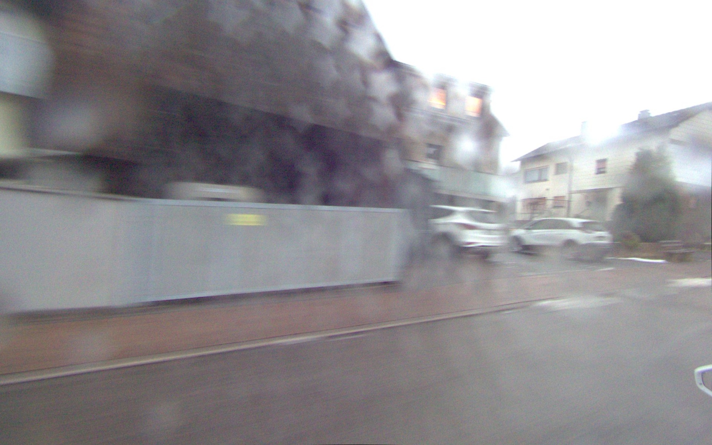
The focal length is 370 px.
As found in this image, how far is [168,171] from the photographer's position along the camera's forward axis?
1063cm

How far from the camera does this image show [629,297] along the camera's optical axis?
25.7 ft

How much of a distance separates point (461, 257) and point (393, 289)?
4777mm

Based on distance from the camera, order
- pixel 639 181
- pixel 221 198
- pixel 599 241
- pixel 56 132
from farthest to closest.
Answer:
1. pixel 639 181
2. pixel 599 241
3. pixel 221 198
4. pixel 56 132

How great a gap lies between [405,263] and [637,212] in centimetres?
1371

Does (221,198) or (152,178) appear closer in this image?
(221,198)

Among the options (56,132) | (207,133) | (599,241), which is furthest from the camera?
(599,241)

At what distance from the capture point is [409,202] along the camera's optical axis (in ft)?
30.2

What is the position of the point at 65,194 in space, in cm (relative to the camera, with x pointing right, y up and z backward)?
(-425, 43, -528)

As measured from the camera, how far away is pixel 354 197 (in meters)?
10.4

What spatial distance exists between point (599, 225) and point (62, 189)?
15900mm

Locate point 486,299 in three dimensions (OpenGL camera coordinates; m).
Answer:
(2.49, -1.38, -7.09)

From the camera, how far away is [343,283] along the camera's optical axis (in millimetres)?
7809

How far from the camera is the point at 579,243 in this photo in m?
13.6

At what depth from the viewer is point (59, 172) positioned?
5.34 m

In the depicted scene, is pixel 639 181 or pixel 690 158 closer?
pixel 639 181

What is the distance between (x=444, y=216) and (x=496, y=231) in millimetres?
1630

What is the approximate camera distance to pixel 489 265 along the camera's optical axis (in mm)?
10663

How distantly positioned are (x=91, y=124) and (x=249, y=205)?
8.55 ft

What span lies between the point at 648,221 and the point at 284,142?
16.4 meters

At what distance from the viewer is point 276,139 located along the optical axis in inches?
411

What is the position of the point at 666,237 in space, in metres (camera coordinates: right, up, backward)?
(14.46, -0.57, -17.15)
